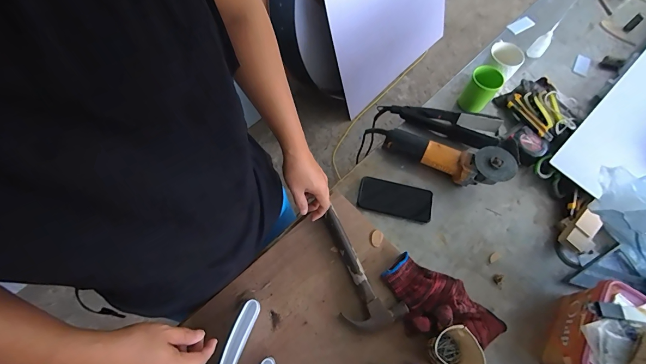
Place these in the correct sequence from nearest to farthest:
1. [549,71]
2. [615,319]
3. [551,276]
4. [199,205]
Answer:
[199,205] < [615,319] < [551,276] < [549,71]

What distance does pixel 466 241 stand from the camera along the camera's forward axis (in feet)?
2.330

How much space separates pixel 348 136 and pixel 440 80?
0.681 m

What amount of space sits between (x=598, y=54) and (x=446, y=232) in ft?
2.554

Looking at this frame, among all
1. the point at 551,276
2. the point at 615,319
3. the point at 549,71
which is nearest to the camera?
the point at 615,319

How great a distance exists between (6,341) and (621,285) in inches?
34.86

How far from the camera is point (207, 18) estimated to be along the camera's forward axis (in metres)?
0.264

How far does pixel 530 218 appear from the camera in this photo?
0.745m

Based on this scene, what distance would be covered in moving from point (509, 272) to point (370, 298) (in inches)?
12.45

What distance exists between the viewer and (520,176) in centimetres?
80.4

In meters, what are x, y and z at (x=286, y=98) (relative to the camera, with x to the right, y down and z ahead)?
(-0.058, -0.134, 0.524)

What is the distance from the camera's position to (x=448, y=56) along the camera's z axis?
6.148ft

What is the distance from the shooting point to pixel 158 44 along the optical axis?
0.238 m

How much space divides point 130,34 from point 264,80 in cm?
28.1

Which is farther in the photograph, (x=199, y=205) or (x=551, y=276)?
(x=551, y=276)

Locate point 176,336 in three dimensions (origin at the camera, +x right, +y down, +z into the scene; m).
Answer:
(-0.201, 0.213, 0.447)

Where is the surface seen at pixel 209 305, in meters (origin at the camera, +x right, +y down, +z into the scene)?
(-0.209, 0.229, 0.600)

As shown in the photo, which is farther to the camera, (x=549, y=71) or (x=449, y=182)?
(x=549, y=71)

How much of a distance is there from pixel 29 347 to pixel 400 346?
1.771ft

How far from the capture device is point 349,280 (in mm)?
650

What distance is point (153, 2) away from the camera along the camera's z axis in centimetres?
22.1

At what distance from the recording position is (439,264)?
2.248 ft
